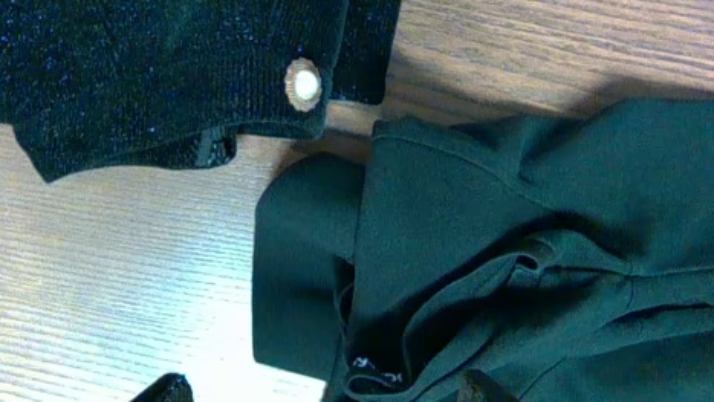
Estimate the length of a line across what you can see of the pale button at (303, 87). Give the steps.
Physical span ≈ 2.4 cm
Edge pixels: (303, 58), (303, 112)
Apparent span = 112 − 58 = 54 px
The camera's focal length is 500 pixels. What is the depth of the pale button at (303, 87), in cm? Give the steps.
Distance from the camera = focal length × physical span / apparent span = 500 × 2.4 / 54 = 22.2 cm
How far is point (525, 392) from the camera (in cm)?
28.7
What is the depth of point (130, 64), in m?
0.245
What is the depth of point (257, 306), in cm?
28.6
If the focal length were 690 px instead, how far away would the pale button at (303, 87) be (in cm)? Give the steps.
Distance from the camera = focal length × physical span / apparent span = 690 × 2.4 / 54 = 30.7 cm
